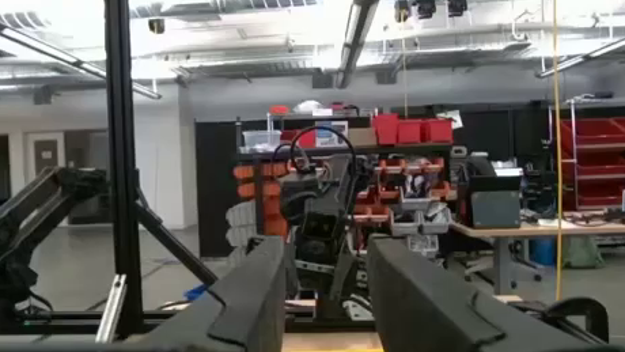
Say whether the surface at (468, 90) sits closer to the lens than the surface at (531, 310) does.
A) Yes B) No
Answer:
B)
Say whether the surface at (188, 268) sits closer to the lens than the surface at (487, 122) does.
A) Yes B) No
Answer:
A)
Say whether the surface at (155, 143) sits closer to the lens than the surface at (617, 15) does.
A) No B) Yes
Answer:
A)
How far into the scene is the surface at (171, 103), counting from the camera?
A) 8.0ft B) 16.5ft C) 34.2ft
Answer:
B)
Estimate the true distance between the surface at (188, 268) and the surface at (155, 143).
A) 15.0ft B) 22.0ft
Answer:
A)
